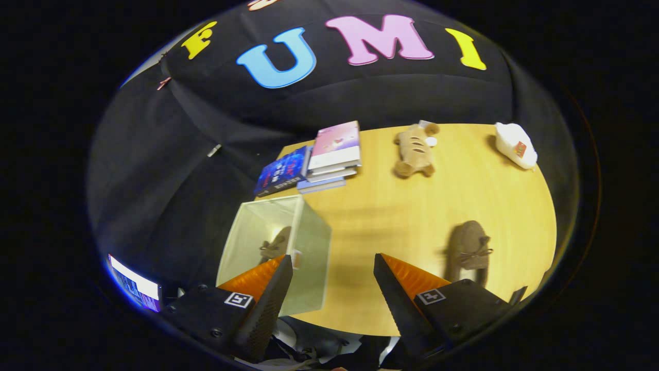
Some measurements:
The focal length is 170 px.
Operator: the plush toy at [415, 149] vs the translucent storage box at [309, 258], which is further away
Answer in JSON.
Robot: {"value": "plush toy"}
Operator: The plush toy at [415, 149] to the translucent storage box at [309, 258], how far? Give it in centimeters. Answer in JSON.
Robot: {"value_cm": 42.5}
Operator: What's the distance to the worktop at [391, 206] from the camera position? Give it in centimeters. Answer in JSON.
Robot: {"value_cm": 42.6}
